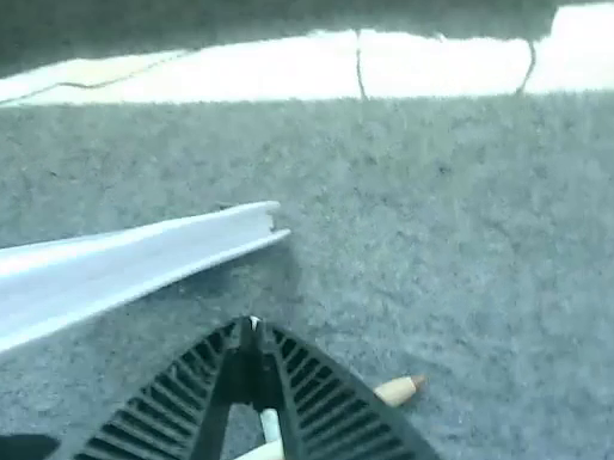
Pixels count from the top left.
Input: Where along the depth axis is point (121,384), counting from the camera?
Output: approximately 29 centimetres
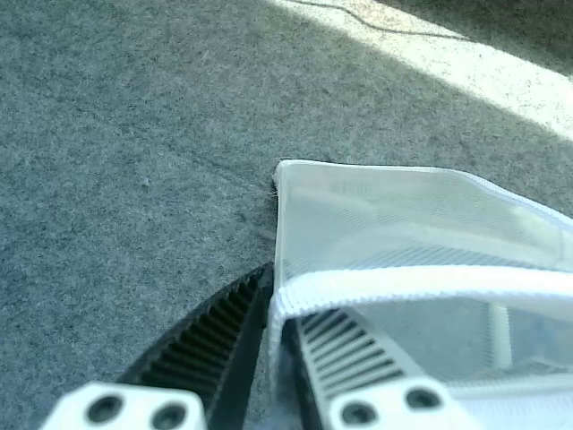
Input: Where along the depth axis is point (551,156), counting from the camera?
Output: approximately 31 centimetres
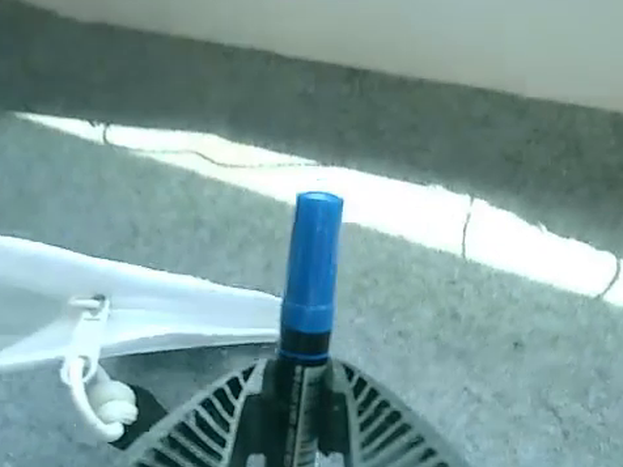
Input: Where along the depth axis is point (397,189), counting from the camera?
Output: approximately 42 centimetres
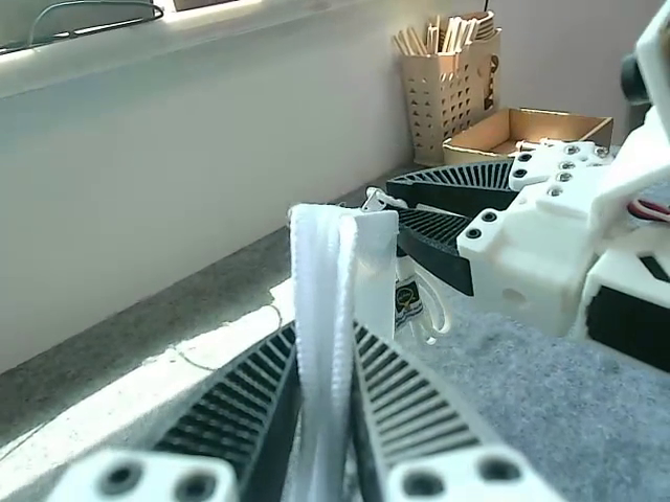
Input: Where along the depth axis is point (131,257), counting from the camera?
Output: approximately 51 centimetres
